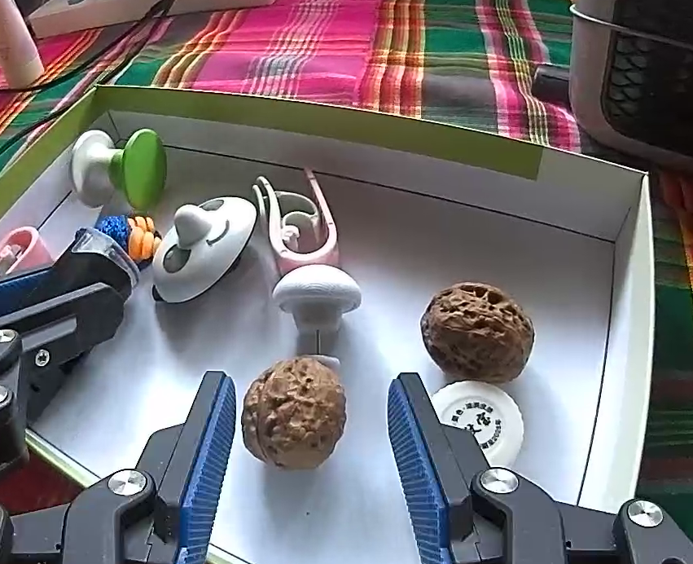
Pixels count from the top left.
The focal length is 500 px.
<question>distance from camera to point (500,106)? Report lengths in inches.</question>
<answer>8.7 in.</answer>
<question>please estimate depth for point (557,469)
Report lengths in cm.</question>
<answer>About 12.5 cm.</answer>
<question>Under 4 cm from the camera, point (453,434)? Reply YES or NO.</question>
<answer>NO</answer>
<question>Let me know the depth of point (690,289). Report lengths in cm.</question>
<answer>Roughly 15.6 cm from the viewpoint.</answer>
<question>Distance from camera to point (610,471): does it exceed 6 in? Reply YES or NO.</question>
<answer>NO</answer>
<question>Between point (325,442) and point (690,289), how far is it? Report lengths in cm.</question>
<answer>About 14.3 cm.</answer>
